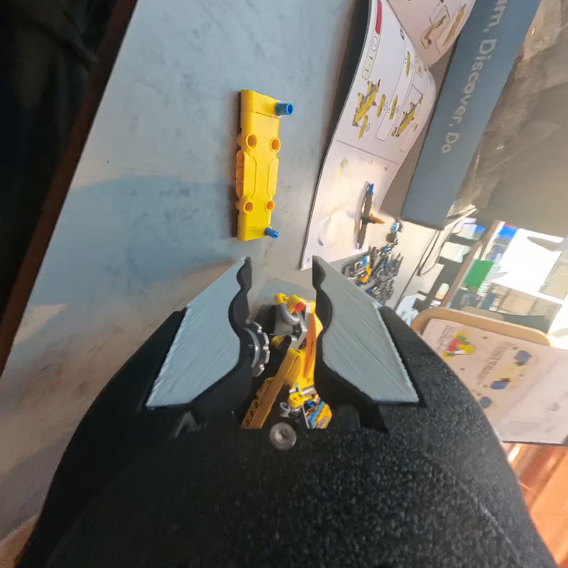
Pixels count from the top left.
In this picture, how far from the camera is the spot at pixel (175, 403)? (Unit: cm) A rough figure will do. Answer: 6 cm
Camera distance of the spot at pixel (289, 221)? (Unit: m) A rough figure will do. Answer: 0.18 m
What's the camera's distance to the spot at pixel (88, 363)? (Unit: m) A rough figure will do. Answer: 0.11 m
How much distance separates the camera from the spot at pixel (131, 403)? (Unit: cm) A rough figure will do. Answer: 6 cm
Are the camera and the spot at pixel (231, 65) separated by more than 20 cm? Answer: No
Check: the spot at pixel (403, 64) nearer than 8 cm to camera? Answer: No
